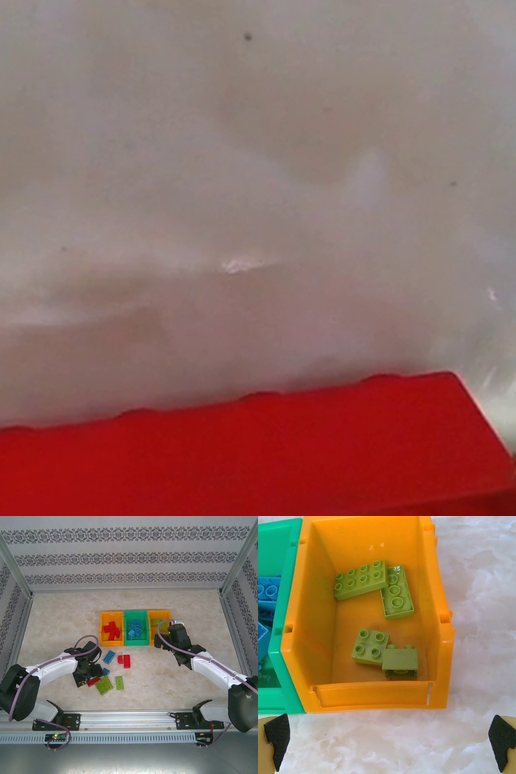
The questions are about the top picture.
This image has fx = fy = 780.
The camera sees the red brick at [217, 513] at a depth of 8.2 cm.
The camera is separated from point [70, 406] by 9.7 cm.
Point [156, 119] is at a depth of 8.0 cm.
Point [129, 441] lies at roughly 9.2 cm from the camera.
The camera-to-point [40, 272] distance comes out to 8.7 cm.
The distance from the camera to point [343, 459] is 8.8 cm.
